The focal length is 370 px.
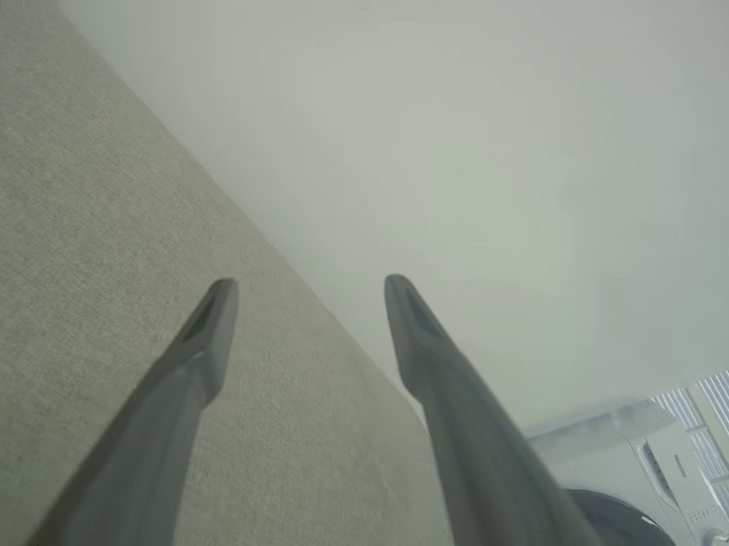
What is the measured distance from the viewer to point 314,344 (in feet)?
1.398

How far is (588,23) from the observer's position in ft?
1.778

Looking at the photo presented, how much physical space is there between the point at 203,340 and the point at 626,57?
74.7 cm

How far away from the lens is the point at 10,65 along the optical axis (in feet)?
0.685

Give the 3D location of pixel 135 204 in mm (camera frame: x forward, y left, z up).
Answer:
(259, 171, 51)

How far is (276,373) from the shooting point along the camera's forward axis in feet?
1.069

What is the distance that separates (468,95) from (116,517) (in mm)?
640

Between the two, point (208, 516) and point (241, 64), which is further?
point (241, 64)

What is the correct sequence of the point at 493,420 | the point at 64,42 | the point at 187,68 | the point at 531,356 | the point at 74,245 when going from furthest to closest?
the point at 531,356 → the point at 187,68 → the point at 64,42 → the point at 74,245 → the point at 493,420

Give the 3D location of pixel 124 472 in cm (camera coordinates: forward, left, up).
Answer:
(5.5, 3.8, -3.1)

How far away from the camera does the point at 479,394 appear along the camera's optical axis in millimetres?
71

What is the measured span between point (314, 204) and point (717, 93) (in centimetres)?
70.2

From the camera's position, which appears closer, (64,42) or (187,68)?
(64,42)

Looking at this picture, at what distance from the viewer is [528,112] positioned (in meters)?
0.608

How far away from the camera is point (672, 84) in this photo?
0.616 metres

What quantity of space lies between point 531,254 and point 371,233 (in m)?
0.338

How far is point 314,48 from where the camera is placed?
501 millimetres

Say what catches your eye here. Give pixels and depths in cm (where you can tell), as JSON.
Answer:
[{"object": "plain white wall", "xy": [490, 152], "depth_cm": 63.9}, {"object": "white appliance", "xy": [672, 469]}]
